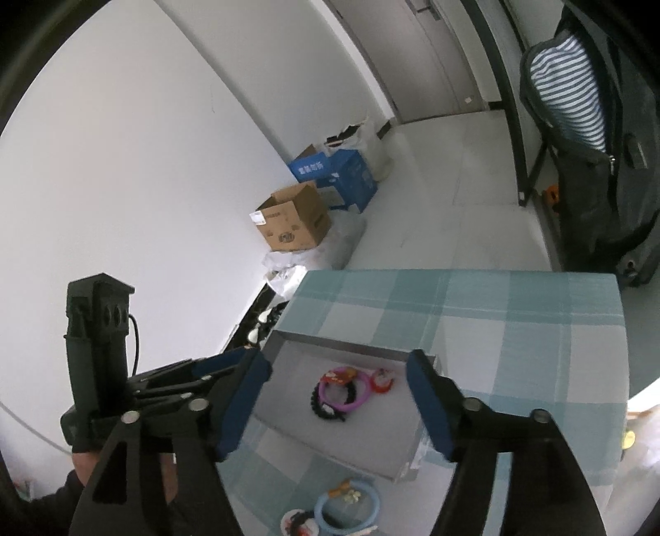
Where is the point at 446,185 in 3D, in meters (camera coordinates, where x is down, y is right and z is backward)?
(-0.486, 0.532, -1.087)

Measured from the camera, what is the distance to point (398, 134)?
1.846 m

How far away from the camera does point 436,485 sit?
147 millimetres

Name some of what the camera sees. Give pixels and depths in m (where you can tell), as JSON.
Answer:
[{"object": "tray", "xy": [351, 349], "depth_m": 0.222}, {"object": "black bracelet", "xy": [320, 406]}, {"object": "pink bracelet", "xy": [351, 390]}]

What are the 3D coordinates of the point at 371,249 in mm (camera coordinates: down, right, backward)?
(-151, 145, -1053)

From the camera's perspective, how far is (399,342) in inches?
10.23

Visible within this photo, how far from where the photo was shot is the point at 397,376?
230mm

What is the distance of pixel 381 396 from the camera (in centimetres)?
22.7

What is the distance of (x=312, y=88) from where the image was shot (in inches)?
50.42

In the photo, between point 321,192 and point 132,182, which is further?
point 321,192

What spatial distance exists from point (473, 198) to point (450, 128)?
1.029m

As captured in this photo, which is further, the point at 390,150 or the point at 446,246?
the point at 390,150

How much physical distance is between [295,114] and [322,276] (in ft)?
4.274

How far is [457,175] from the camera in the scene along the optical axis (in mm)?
1097

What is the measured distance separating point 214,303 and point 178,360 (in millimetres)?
293

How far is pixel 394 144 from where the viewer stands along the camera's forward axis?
1.720m

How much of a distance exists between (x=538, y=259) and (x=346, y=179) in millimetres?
915

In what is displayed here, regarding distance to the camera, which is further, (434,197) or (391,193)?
(391,193)
